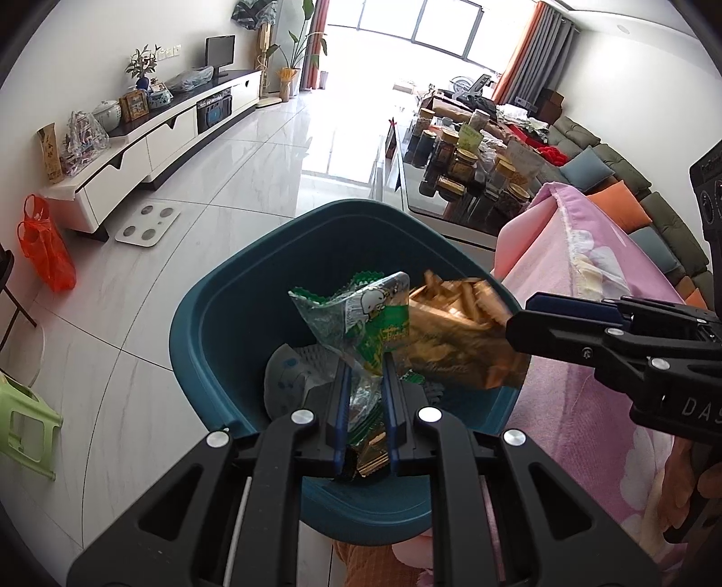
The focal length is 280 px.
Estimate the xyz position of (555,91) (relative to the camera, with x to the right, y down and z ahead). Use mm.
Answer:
(2185, -2294, 1966)

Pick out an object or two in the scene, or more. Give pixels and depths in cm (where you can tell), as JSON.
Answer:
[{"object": "pink flowered blanket", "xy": [575, 410], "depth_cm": 8.8}, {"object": "green snack wrapper", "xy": [361, 321], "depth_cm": 10.4}, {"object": "teal bin", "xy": [217, 316]}]

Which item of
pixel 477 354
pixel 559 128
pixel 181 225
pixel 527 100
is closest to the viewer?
pixel 477 354

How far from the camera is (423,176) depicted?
92.8cm

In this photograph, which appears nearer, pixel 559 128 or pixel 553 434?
pixel 553 434

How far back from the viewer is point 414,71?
3170 millimetres

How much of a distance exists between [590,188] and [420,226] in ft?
6.993

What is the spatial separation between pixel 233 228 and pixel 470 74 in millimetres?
4293

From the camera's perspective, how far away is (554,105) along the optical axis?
206.1 centimetres

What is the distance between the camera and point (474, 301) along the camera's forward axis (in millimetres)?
135

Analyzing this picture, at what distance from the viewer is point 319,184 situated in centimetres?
139.2

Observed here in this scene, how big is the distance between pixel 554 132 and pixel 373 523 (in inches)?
122.93

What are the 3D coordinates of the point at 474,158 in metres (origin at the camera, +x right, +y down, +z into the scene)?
(0.384, -0.468, 0.839)

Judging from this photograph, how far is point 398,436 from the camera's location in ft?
0.226

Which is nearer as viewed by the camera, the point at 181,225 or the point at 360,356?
the point at 360,356

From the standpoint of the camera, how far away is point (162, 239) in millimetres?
914

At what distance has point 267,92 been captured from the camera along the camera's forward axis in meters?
2.185

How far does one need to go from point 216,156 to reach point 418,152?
121.8 cm
